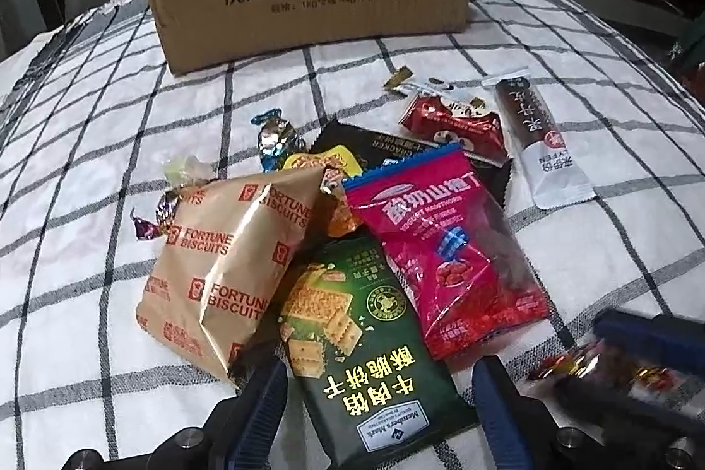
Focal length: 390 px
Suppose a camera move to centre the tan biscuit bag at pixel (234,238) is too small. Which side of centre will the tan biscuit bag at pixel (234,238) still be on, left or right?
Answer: Left
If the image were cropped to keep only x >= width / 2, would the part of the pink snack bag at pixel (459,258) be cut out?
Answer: No
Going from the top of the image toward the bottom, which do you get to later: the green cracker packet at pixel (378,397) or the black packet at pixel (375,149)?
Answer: The green cracker packet
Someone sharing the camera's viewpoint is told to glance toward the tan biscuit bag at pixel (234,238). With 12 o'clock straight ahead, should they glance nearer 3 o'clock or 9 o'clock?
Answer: 9 o'clock
